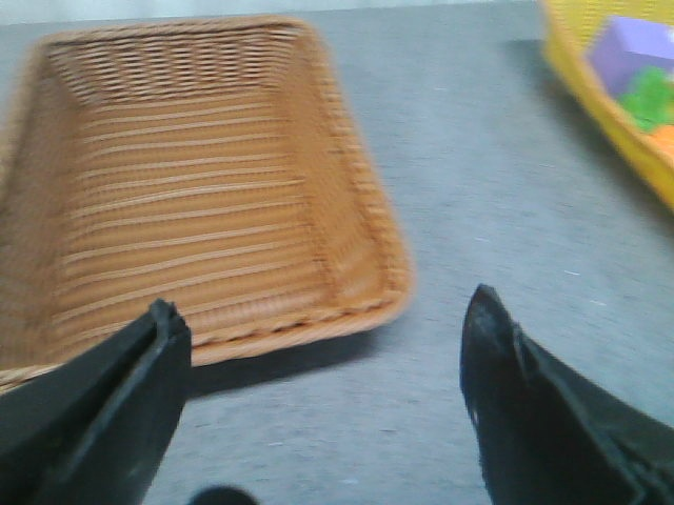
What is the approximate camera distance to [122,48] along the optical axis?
17.98 inches

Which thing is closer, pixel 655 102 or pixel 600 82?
pixel 655 102

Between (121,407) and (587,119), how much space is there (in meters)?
0.539

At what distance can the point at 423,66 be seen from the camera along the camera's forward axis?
577 mm

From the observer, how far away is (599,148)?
1.589ft

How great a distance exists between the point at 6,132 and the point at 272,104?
0.703ft

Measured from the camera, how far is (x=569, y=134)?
500mm

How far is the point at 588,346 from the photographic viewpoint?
33.9 cm

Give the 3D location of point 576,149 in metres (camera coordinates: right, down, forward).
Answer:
(0.221, -0.074, 0.482)

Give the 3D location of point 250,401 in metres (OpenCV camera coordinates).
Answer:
(-0.051, 0.100, 0.300)

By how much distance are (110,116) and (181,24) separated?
0.104 metres

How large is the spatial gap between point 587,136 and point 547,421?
0.482m

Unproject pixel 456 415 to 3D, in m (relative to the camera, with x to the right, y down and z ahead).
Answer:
(0.069, 0.108, 0.302)

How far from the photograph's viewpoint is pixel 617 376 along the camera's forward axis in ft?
1.066

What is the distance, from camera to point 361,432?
0.292 meters

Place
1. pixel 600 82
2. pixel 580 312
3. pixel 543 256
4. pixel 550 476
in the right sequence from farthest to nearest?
pixel 600 82
pixel 543 256
pixel 580 312
pixel 550 476

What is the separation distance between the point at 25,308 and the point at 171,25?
28.1cm

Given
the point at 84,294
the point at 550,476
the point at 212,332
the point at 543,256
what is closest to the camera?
the point at 550,476

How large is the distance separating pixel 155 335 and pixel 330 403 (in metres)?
0.226

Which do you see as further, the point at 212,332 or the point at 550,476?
the point at 212,332

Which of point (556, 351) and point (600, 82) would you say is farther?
point (600, 82)

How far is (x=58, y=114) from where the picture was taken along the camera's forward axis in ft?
1.374

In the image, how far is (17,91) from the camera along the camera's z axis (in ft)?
1.274
